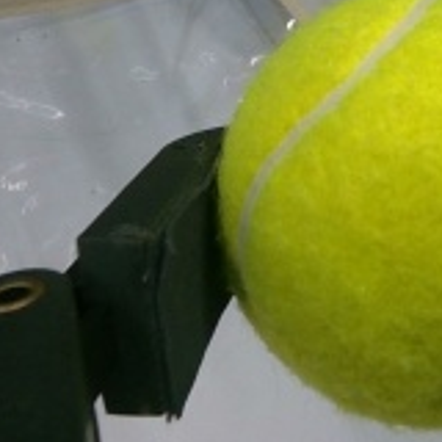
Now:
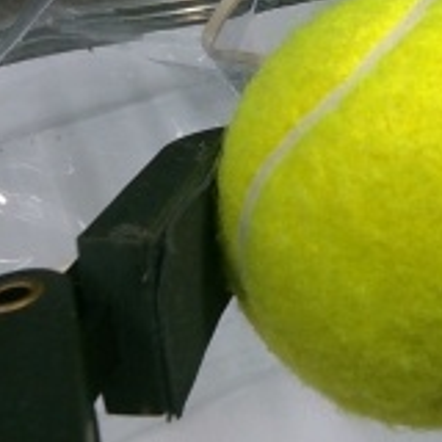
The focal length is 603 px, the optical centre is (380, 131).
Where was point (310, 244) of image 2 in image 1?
moved
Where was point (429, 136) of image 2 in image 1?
moved
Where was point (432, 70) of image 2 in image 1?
moved
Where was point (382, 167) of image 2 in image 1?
moved
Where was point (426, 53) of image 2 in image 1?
moved
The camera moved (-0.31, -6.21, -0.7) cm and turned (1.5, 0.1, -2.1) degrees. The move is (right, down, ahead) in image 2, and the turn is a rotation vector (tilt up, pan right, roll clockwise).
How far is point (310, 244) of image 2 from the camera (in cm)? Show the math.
In image 1: it moved, so can't triangulate
Estimated depth ≈ 7.0 cm
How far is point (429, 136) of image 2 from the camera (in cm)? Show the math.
In image 1: it moved, so can't triangulate
Estimated depth ≈ 6.7 cm
